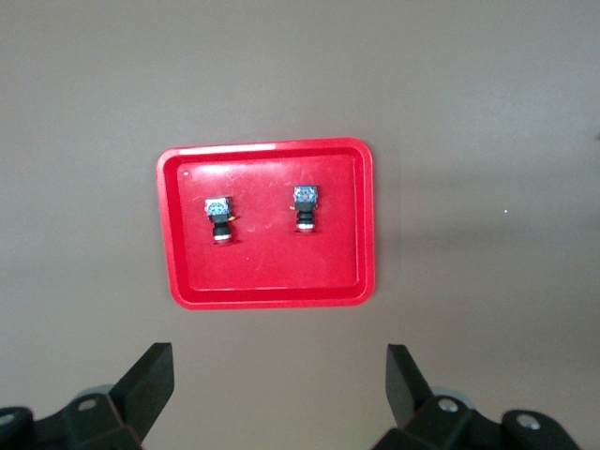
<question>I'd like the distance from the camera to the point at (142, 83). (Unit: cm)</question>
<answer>around 56.9cm</answer>
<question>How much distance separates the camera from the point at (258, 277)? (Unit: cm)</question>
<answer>around 61.7cm</answer>
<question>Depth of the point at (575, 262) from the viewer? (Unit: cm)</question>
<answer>around 58.7cm</answer>
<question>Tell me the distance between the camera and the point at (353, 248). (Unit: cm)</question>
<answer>around 60.0cm</answer>
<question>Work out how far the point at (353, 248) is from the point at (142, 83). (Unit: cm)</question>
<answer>around 42.8cm</answer>
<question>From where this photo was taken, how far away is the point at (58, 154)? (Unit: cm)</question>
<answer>around 59.6cm</answer>
